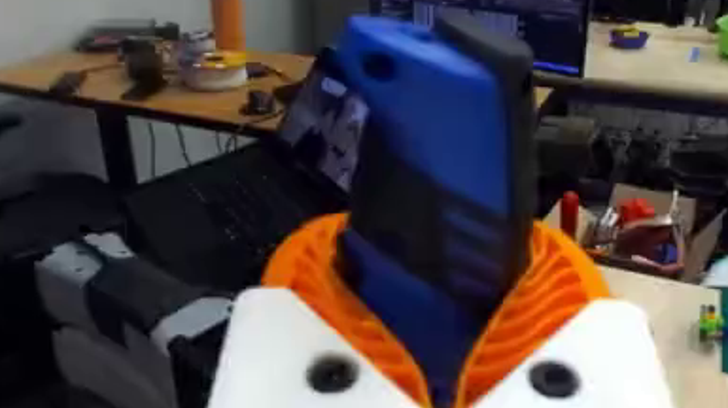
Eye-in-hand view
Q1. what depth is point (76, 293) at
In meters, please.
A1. 0.53 m

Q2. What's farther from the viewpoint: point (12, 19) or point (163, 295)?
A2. Point (12, 19)

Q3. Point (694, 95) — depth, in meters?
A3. 1.92 m

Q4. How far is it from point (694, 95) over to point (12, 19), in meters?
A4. 2.17 m

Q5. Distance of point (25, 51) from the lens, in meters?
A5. 2.40 m

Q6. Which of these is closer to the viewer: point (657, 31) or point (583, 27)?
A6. Point (583, 27)

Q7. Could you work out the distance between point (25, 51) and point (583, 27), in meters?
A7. 1.89 m

